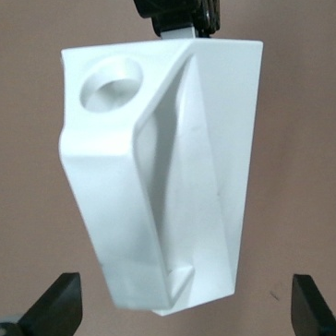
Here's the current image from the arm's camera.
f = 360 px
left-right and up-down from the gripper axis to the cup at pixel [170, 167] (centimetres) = left 0.1; up 6.5
